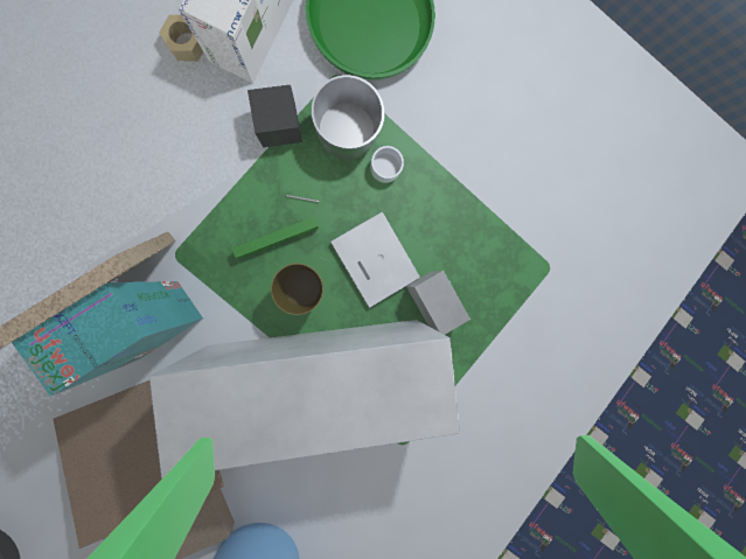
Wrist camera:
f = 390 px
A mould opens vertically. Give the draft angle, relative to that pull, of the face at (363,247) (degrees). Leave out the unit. 90
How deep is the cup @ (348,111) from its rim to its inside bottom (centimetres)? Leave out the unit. 5
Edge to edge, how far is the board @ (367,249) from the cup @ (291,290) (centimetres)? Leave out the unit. 3
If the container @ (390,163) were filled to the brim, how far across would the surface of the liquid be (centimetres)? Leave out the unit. 3
